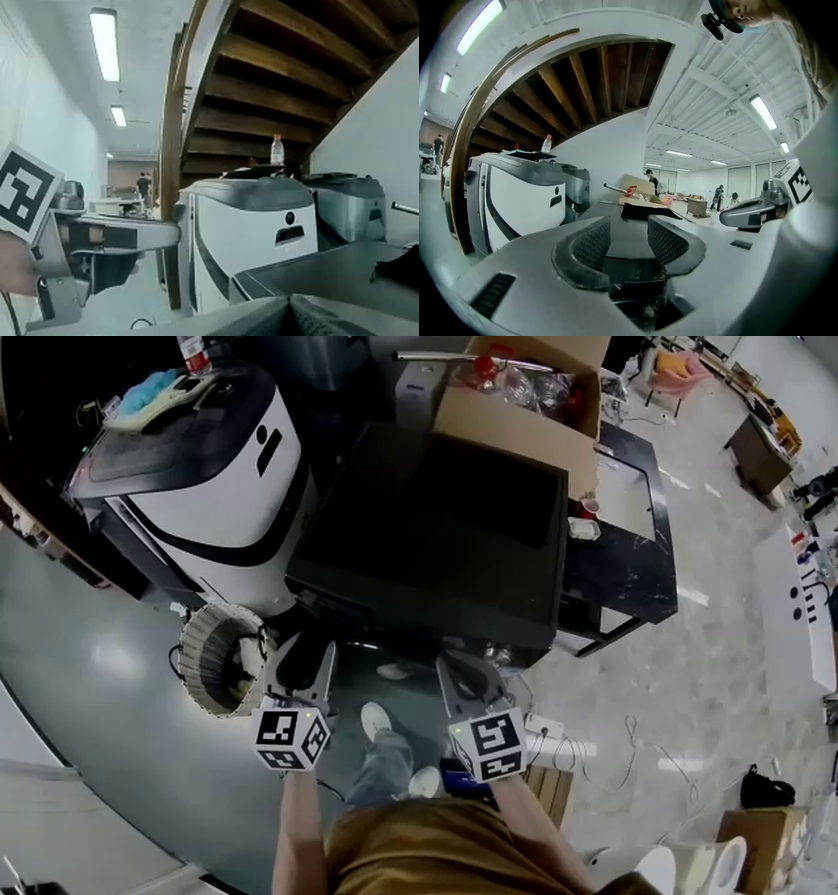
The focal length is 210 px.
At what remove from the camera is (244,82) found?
55.40 inches

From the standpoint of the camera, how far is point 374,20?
943mm

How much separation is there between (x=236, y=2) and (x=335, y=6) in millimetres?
561

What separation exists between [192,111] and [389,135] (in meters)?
1.396

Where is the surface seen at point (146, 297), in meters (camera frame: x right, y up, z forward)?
(-0.686, -1.204, 1.944)

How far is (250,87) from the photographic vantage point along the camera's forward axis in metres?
1.417

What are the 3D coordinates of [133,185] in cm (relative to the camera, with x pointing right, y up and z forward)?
(-176.9, -38.1, 520.5)

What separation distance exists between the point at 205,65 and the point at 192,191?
0.692 metres

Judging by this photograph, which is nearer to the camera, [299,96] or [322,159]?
[299,96]

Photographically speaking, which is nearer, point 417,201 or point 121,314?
point 417,201

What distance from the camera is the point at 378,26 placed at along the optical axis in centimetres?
95.4

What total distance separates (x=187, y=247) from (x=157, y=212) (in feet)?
3.384

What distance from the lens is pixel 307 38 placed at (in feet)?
3.469

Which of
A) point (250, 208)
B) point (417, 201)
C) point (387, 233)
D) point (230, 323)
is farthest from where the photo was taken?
point (387, 233)

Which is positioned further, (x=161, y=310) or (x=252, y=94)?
(x=161, y=310)

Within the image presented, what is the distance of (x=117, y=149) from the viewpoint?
496.0 cm

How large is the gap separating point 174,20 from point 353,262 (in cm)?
239.6

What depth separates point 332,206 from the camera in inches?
42.71

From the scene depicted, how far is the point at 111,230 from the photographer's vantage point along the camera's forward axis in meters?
0.201

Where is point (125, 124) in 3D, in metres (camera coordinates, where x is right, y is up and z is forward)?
(-1.726, 0.888, 4.548)

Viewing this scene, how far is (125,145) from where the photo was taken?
4966 millimetres

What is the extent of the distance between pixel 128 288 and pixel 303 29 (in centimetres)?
272.9

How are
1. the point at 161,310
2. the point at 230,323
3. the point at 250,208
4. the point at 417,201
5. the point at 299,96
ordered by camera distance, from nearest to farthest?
the point at 230,323 → the point at 250,208 → the point at 417,201 → the point at 299,96 → the point at 161,310
